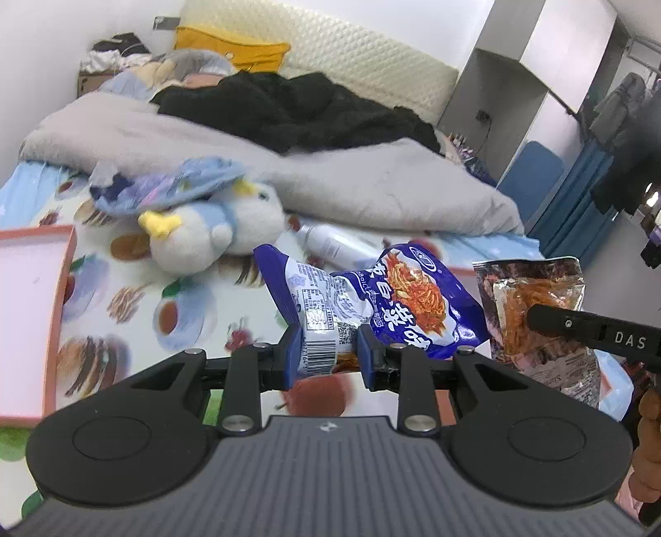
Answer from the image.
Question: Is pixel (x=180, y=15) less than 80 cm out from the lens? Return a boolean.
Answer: false

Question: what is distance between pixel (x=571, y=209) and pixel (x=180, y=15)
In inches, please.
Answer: ~123.3 in

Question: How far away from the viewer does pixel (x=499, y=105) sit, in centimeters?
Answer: 183.9 cm from the camera.

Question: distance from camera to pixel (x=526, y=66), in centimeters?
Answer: Depth: 129.2 cm.

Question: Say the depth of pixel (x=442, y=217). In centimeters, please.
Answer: Depth: 72.1 cm.

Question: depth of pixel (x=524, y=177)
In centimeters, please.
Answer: Its depth is about 168.5 cm.

